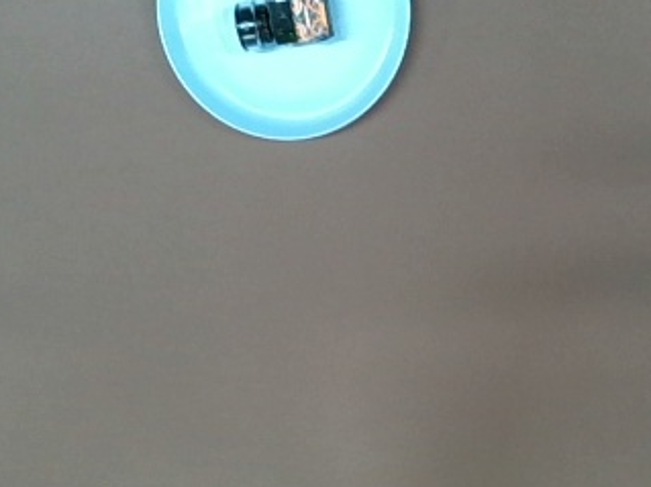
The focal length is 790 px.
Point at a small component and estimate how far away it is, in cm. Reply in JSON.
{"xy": [278, 19], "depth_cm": 56.0}
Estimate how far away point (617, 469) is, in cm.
68.0
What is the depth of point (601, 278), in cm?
63.4
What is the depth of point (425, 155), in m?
0.61
